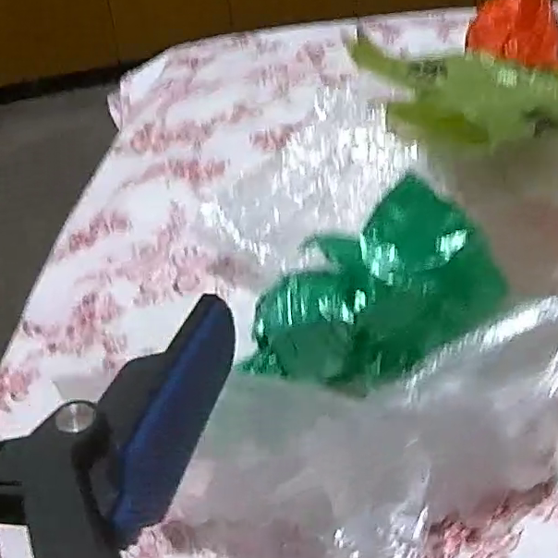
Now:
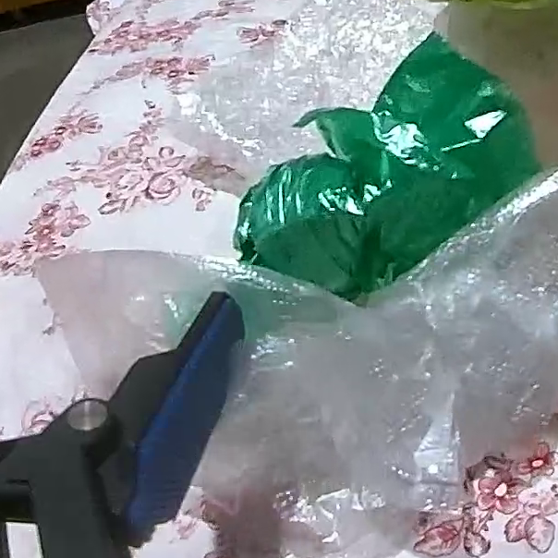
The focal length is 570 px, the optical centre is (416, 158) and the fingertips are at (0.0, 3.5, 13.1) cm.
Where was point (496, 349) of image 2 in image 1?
[466, 435]
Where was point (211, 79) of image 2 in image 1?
[227, 185]
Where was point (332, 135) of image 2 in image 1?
[328, 253]
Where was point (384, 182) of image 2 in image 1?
[371, 292]
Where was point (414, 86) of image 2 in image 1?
[394, 214]
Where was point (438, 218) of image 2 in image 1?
[416, 316]
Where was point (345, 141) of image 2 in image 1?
[338, 259]
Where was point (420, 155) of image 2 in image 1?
[397, 275]
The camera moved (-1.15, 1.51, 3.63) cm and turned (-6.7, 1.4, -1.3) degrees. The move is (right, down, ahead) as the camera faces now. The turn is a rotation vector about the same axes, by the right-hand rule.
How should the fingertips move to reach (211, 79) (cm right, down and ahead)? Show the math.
In image 1: (227, 185)
Lens distortion: too large to triangulate
Estimated depth ≈ 25.7 cm
Right of the camera ≈ -9.8 cm
Down from the camera ≈ -3.8 cm
Offset = (right, down, depth) - fingertips = (-9.8, -3.8, 25.7) - (0.0, 3.5, 13.1) = (-9.8, -7.3, 12.6) cm
Would closing now pinch that exact spot? no
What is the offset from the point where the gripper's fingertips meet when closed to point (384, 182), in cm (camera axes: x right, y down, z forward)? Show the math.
In image 1: (371, 292)
Lens distortion: too large to triangulate
Estimated depth ≈ 13.8 cm
Right of the camera = (x - centre x) × depth / focal length = (384 - 416) × 13.8 / 570 = -0.8 cm
Down from the camera = (y - centre y) × depth / focal length = (182 - 158) × 13.8 / 570 = 0.6 cm
Offset = (right, down, depth) - fingertips = (-0.8, 0.6, 13.8) - (0.0, 3.5, 13.1) = (-0.8, -2.9, 0.7) cm
Would closing now pinch that exact spot? no
